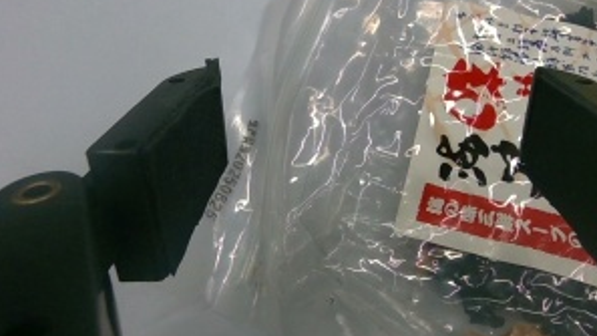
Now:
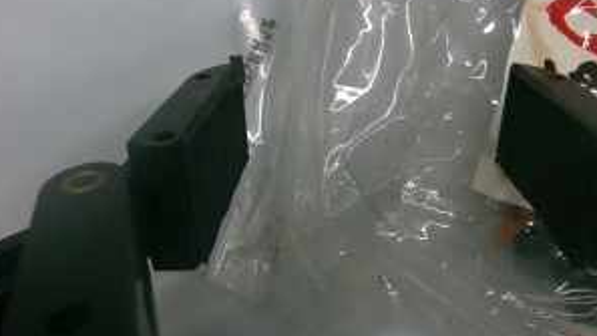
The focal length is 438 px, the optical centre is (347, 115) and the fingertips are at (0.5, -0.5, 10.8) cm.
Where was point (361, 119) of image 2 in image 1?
[310, 187]
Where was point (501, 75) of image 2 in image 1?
[408, 149]
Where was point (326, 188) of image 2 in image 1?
[287, 236]
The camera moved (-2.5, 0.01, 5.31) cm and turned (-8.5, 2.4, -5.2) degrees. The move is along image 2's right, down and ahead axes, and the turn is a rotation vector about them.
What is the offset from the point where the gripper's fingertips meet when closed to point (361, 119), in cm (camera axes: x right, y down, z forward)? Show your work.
Same point in image 1: (310, 187)
Lens distortion: small
Without the rotation = (310, 187) rotated by (8.5, -2.4, 5.2) degrees = (289, 117)
Shift in x = 289 - 361 = -72 px
Pixels from centre = 289 - 347 = -58 px
Depth = (focal length × move right - pixels from centre × move ahead) / shift = (438 × (-2.5) - (-58) × 5.31) / (-72) = (-1095 - (-307.98)) / (-72) = -787.02 / (-72) = 10.9 cm
Right of the camera = (x - centre x) × depth / focal length = (361 - 347) × 10.9 / 438 = 0.3 cm
Down from the camera = (y - centre y) × depth / focal length = (119 - 115) × 10.9 / 438 = 0.1 cm
Offset = (right, down, depth) - fingertips = (0.3, 0.1, 10.9) - (0.5, -0.5, 10.8) = (-0.2, 0.6, 0.1) cm
Between the fingers? yes
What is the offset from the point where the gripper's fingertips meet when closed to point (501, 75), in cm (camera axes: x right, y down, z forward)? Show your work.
Same point in image 1: (408, 149)
Lens distortion: small
Without the rotation = (408, 149) rotated by (8.5, -2.4, 5.2) degrees = (389, 89)
Shift in x = 389 - 501 = -112 px
Pixels from centre = 389 - 347 = 42 px
Depth = (focal length × move right - pixels from centre × move ahead) / shift = (438 × (-2.5) - 42 × 5.31) / (-112) = (-1095 - 223.02) / (-112) = -1318.02 / (-112) = 11.8 cm
Right of the camera = (x - centre x) × depth / focal length = (501 - 347) × 11.8 / 438 = 4.1 cm
Down from the camera = (y - centre y) × depth / focal length = (75 - 115) × 11.8 / 438 = -1.1 cm
Offset = (right, down, depth) - fingertips = (4.1, -1.1, 11.8) - (0.5, -0.5, 10.8) = (3.6, -0.6, 1.0) cm
Between the fingers? maybe
